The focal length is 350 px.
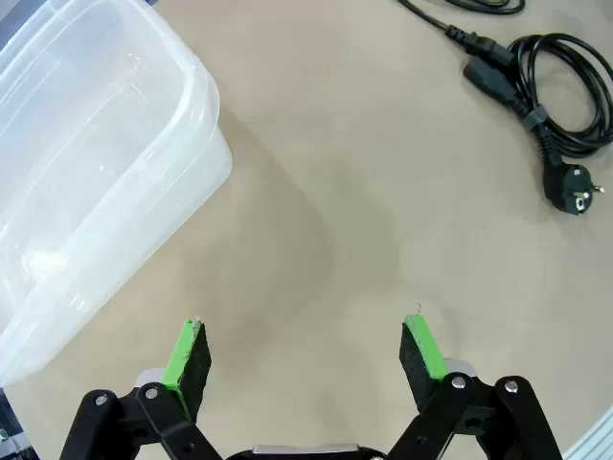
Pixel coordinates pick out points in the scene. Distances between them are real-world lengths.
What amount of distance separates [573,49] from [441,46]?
147mm

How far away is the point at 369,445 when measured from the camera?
22.5 centimetres

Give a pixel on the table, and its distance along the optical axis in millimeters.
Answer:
(316,210), 248 millimeters

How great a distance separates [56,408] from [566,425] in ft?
1.586

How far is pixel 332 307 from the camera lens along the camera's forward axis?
0.785 feet

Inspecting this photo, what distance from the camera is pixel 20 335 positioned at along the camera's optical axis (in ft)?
0.491

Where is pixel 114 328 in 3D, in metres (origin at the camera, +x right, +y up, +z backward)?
(-0.161, -0.078, -0.257)

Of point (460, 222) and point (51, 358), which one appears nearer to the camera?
point (460, 222)

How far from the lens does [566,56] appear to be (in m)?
0.231

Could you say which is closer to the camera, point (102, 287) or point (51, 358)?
point (102, 287)

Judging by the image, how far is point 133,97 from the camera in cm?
26.8

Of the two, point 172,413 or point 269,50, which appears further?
point 269,50

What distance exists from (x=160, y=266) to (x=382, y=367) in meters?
0.184

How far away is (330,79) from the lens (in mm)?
258

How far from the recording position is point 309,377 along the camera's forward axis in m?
0.236

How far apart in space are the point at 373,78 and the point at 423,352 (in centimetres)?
21.9

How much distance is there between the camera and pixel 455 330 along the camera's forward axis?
22.7 cm

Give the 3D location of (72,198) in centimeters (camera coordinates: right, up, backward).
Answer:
(-21.1, 3.4, -26.4)
